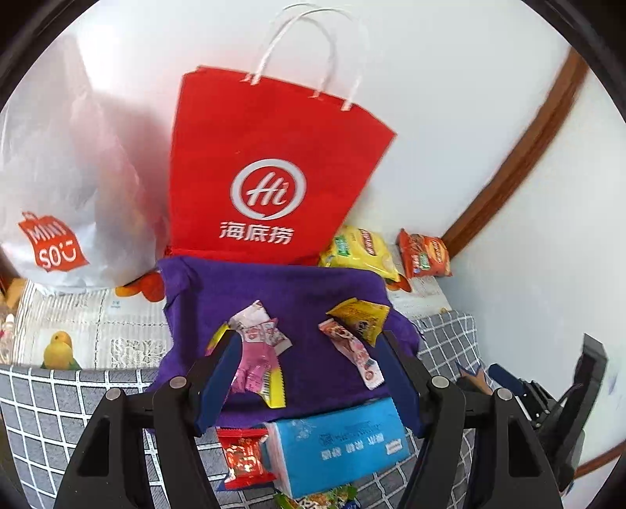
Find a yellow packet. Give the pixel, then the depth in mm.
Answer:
[360,317], 349 mm

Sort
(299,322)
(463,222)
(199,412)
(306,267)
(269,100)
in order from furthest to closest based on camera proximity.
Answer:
(463,222) → (306,267) → (299,322) → (269,100) → (199,412)

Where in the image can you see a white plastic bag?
(58,175)

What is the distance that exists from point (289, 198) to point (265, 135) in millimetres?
87

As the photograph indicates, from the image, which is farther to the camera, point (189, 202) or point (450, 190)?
point (450, 190)

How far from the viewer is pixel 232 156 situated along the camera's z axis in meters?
0.21

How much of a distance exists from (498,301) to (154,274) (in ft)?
2.56

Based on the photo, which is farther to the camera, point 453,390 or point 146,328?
point 146,328

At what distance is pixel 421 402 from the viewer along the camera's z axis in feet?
0.22

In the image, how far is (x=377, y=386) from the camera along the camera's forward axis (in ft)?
0.95

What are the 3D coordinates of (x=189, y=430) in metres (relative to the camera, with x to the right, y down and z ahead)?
(-0.037, 0.049, 0.056)

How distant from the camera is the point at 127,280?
0.27 meters

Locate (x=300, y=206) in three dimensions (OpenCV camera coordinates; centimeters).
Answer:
(-1.0, -8.0, 29.1)

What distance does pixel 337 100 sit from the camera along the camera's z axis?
0.884 ft

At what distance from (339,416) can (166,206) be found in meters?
0.38

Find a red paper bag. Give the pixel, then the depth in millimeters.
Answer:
(270, 175), 246 millimeters

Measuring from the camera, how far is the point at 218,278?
1.066ft

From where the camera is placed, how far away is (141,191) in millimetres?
237

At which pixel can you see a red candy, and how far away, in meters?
(245,453), 0.190 meters

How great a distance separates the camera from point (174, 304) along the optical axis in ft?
0.85

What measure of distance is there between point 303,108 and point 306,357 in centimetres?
29.7

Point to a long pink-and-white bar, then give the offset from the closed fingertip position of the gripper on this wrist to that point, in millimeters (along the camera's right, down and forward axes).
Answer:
[352,352], offset (62, 78, 190)

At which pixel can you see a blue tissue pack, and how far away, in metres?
(336, 442), 0.200 metres
